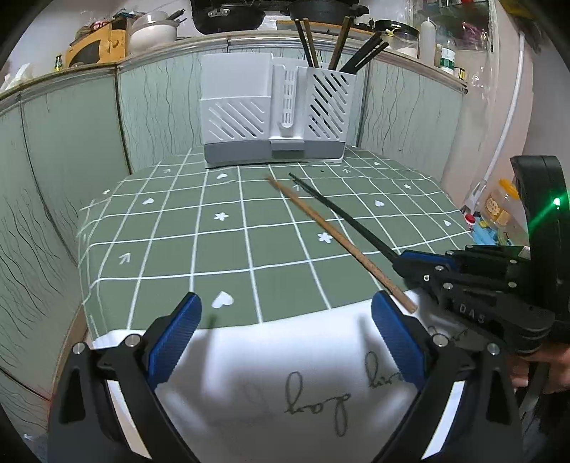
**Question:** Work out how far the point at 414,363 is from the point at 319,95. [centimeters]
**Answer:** 34.1 centimeters.

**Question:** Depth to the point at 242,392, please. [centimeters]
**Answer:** 9.8 centimeters.

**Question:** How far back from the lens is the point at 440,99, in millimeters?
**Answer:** 539 millimeters.

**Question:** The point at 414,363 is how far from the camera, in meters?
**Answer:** 0.063 meters.

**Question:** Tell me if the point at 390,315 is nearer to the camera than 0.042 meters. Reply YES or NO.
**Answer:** NO.

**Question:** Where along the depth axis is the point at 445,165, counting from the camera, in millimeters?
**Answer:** 713 millimeters.

